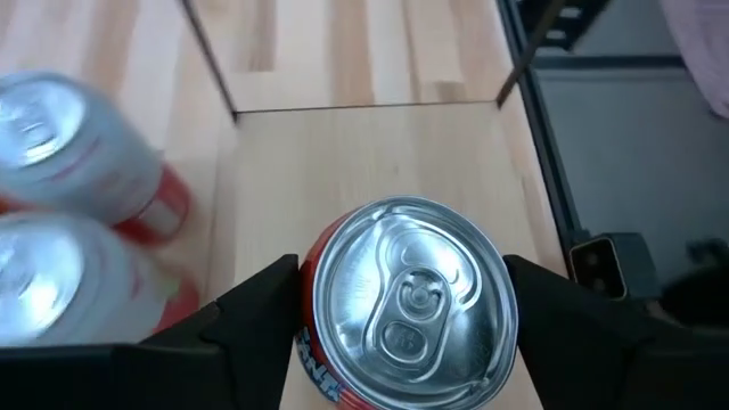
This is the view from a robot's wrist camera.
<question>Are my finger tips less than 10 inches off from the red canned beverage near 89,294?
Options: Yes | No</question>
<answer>Yes</answer>
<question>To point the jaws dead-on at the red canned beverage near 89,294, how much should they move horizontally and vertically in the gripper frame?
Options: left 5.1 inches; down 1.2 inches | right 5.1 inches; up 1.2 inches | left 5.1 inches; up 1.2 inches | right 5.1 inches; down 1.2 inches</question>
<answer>left 5.1 inches; down 1.2 inches</answer>
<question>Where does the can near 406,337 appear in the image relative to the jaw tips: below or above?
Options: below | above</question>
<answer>below</answer>
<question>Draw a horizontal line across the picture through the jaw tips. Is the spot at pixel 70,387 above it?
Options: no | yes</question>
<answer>no</answer>
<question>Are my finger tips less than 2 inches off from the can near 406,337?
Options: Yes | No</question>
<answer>Yes</answer>
